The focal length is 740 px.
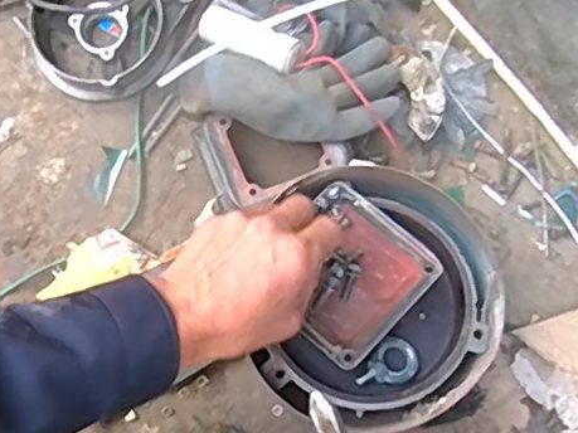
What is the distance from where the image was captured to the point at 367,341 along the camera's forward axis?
54.0 cm

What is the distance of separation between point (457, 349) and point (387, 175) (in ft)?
0.463

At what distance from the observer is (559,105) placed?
26.16 inches

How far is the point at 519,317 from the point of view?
64.5cm

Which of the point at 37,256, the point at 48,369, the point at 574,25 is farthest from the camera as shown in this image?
the point at 37,256

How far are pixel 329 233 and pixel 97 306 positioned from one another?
16.4 cm

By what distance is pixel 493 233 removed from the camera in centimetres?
65.9

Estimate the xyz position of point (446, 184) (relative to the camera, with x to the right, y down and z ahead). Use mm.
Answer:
(143, -29, 675)

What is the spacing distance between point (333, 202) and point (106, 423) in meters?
0.267

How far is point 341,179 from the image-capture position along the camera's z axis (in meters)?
0.582

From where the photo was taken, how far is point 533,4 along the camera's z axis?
0.622m

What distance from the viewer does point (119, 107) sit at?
678 millimetres

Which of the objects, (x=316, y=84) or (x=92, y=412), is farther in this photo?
(x=316, y=84)

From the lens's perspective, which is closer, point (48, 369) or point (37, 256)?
point (48, 369)

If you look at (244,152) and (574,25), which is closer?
(574,25)

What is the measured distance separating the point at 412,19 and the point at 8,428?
0.523m

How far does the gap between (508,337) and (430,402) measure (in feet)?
0.365

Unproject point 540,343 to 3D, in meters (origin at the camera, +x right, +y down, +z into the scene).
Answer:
(0.212, 0.107, 0.629)

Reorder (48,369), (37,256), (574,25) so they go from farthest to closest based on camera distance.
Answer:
1. (37,256)
2. (574,25)
3. (48,369)

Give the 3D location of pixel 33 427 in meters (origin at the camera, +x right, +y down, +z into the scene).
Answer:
(-0.133, 0.110, 0.376)

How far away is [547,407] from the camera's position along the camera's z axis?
608mm

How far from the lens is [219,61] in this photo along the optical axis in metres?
0.597

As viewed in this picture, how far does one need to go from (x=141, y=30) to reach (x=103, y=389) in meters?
0.397
